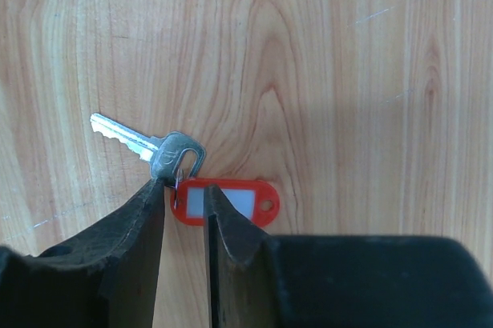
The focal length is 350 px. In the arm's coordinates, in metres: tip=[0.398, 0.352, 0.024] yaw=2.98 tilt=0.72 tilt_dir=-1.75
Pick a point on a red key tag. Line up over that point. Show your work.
Red key tag: pixel (252, 196)
Where the gripper would land: (182, 186)
Offset right in the image: about 0.031 m
Offset up in the image: about -0.005 m
Image right, in the arm's axes = (cos(yaw), sin(yaw)) = (cos(2.98), sin(2.98)) = (-0.987, 0.161)
Image up, in the arm's axes = (-sin(yaw), cos(yaw)) = (-0.161, -0.987)
Move = offset right * image right + offset up * image up = 0.031 * (-0.987, 0.161) + (-0.005) * (-0.161, -0.987) = (-0.030, 0.010) m
Goal = tip + move = (0.398, 0.352) + (-0.030, 0.010) = (0.368, 0.362) m
Distance to move = sqrt((-0.030)^2 + 0.010^2) = 0.032 m
Lined up already (within 0.02 m)? 0.032 >= 0.02, so no
